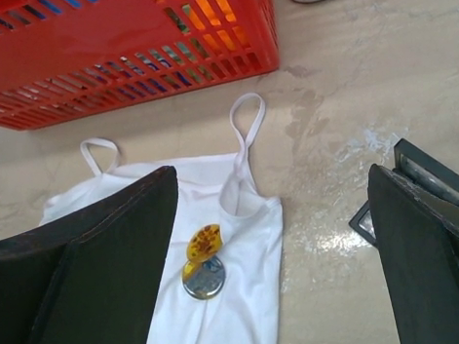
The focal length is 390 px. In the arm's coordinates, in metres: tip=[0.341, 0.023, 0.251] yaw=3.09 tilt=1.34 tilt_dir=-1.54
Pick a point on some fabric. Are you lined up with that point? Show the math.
Fabric: at (238, 322)
Going straight down, the gripper lands at: (350, 253)
Error right in the image ≈ -0.107 m
Error up in the image ≈ -0.058 m
Image right, in the arm's axes = (cos(yaw), sin(yaw)) = (cos(3.09), sin(3.09)) = (-0.999, 0.052)
Image up, in the arm's axes = (-sin(yaw), cos(yaw)) = (-0.052, -0.999)
Move = error right × image right + error up × image up = -0.107 × (-0.999, 0.052) + (-0.058) × (-0.052, -0.999) = (0.110, 0.052) m
Target = tip + move = (0.341, 0.023) + (0.110, 0.052) = (0.451, 0.075) m
Distance to move = √(0.110² + 0.052²) = 0.122 m
Lined up (within 0.02 m)? 0.122 ≥ 0.02, so no
